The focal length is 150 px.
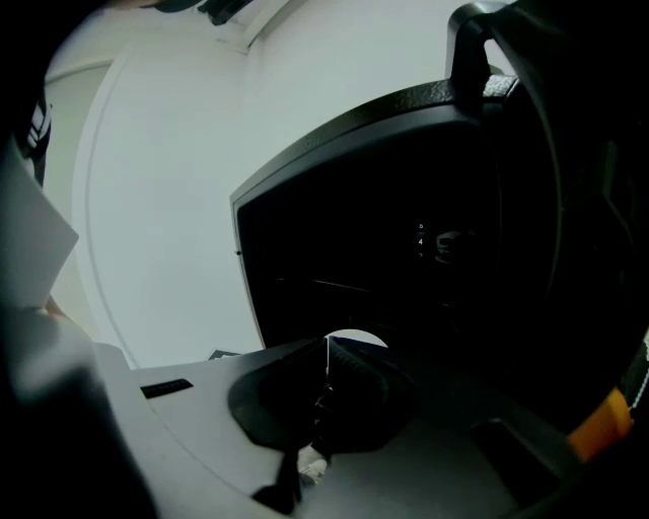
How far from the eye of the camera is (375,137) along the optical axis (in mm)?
83

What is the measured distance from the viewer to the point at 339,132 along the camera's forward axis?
9.8 cm

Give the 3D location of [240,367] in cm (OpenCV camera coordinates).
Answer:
(-4.0, 5.0, 5.7)

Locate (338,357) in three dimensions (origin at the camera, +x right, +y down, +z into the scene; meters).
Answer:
(0.008, 0.066, 0.092)

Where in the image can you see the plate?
(358, 335)

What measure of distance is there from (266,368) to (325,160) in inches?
5.75

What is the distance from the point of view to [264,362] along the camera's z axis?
0.064 m

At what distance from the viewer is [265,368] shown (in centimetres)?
6.0

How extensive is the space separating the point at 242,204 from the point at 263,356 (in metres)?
0.240

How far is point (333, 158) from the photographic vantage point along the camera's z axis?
0.110 metres

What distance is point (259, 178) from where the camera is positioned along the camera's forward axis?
18.1cm

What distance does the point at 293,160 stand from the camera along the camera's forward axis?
0.135m

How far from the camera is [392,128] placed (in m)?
0.075
